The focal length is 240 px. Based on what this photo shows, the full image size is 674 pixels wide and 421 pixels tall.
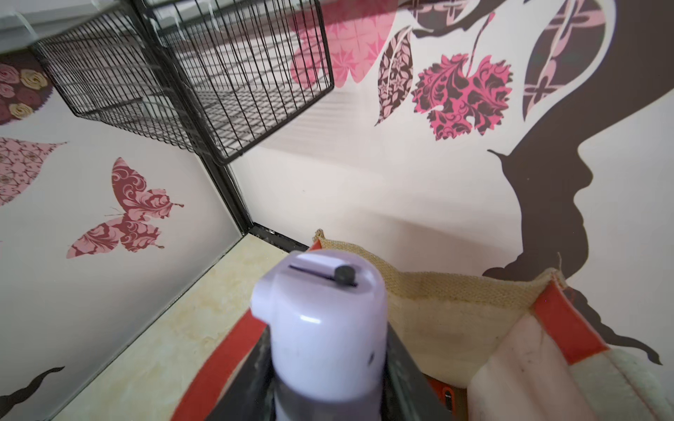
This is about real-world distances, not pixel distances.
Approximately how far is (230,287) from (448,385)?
1.326 feet

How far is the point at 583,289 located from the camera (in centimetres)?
26.6

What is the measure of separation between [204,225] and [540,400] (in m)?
0.608

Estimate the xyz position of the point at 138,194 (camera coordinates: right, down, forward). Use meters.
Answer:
(-0.364, -0.014, 0.451)

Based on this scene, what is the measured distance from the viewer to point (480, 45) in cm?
20.5

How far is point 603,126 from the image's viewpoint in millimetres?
192

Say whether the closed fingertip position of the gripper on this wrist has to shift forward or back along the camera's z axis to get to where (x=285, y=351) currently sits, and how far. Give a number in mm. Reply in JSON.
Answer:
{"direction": "back", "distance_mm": 29}

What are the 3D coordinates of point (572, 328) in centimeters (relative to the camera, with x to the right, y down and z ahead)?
(14.5, 7.0, 14.0)

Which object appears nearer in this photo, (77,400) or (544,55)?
(544,55)

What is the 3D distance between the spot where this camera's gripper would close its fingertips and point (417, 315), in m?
0.139

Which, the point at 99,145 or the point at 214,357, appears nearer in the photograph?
the point at 214,357

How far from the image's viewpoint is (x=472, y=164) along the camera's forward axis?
262mm

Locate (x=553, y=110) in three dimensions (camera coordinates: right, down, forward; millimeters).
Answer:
(194, -74, 203)

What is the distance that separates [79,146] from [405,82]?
49.5 centimetres

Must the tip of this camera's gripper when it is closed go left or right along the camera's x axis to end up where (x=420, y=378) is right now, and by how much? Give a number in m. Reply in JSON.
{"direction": "right", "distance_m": 0.025}

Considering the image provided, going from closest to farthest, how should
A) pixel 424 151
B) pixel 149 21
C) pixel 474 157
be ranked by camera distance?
pixel 149 21, pixel 474 157, pixel 424 151

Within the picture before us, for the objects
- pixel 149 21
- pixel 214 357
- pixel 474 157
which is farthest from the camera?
pixel 474 157

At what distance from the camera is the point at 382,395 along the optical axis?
7.6 cm

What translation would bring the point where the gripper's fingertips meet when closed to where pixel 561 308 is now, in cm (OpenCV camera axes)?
(14.4, 1.1, 5.1)

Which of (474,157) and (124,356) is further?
(124,356)

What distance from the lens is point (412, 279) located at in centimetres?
18.1

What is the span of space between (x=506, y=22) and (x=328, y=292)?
24.6 cm

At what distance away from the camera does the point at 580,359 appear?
0.136 meters

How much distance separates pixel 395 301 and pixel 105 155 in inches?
19.93

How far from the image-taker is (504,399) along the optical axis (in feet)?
0.707

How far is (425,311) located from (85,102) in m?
0.500

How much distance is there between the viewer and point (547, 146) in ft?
0.715
